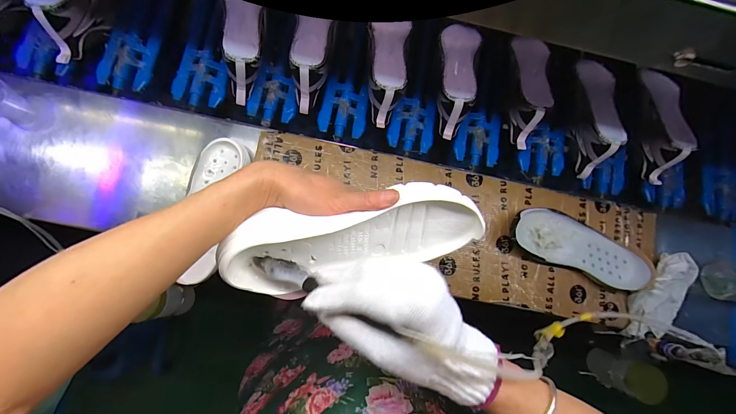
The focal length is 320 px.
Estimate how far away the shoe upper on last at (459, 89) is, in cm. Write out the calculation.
Endpoints: (454, 24), (450, 140)
True size ~ 20.9 cm
Size in the image = sqrt((454 - 450)**2 + (140 - 24)**2) = 116 px
Distance from the camera = focal length * true size / size in the image = 320 * 20.9 / 116 = 57.7 cm
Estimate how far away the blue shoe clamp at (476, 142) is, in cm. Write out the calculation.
Endpoints: (476, 111), (476, 166)
True size ~ 11.1 cm
Size in the image = 166 - 111 = 55 px
Distance from the camera = focal length * true size / size in the image = 320 * 11.1 / 55 = 64.6 cm
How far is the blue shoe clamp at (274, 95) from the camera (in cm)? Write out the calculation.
Endpoints: (268, 63), (268, 126)
True size ~ 11.8 cm
Size in the image = 126 - 63 = 63 px
Distance from the camera = focal length * true size / size in the image = 320 * 11.8 / 63 = 59.9 cm
